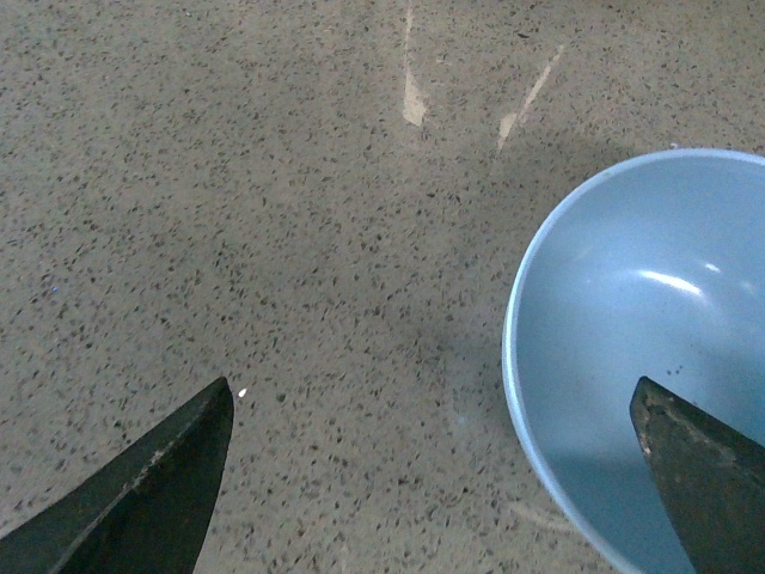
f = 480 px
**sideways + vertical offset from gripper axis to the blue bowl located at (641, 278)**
0.096m to the right, 0.021m down

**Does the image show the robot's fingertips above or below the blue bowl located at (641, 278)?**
below

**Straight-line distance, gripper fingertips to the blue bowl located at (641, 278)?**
0.135m

